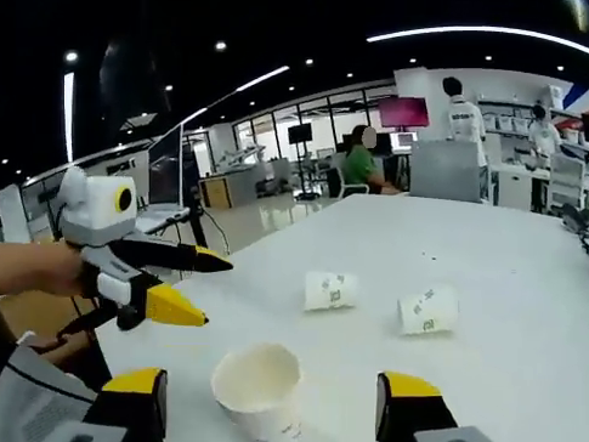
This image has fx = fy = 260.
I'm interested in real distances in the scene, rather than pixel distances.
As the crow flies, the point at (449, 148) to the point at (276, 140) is 4.62 metres.
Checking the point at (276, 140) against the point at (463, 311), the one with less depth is the point at (463, 311).
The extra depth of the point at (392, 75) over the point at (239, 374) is 4.29 metres.
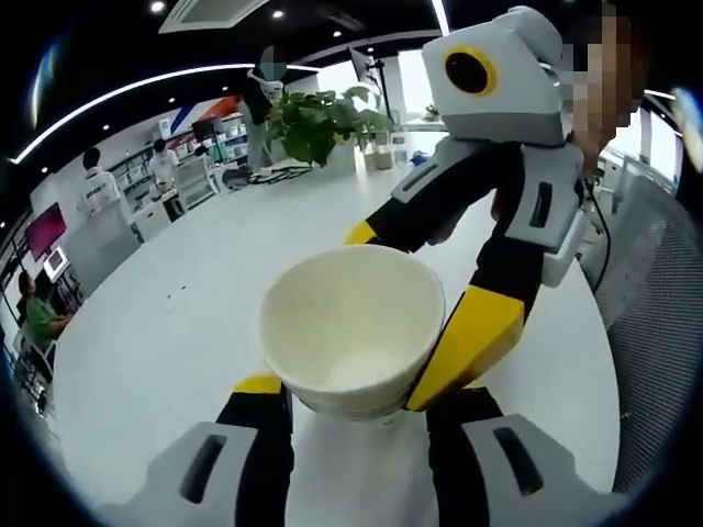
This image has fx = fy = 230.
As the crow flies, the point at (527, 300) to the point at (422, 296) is 0.04 metres.
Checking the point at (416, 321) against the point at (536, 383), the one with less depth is the point at (416, 321).
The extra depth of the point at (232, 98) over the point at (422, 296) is 4.16 metres.
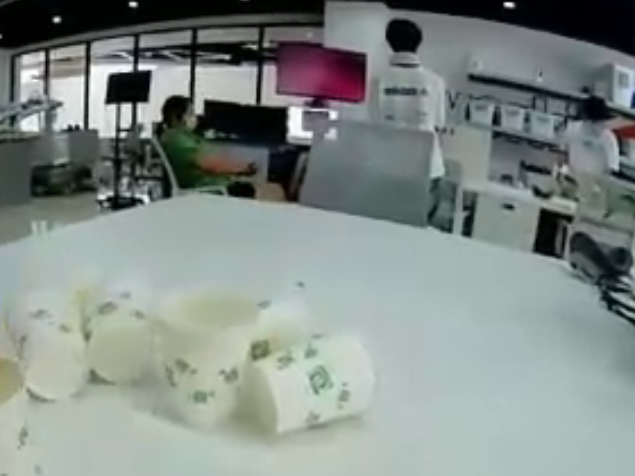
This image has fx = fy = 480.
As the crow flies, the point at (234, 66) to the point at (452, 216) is 3.64 metres.
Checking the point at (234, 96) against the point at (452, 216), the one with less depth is the point at (452, 216).
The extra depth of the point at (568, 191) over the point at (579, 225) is 0.91 metres.
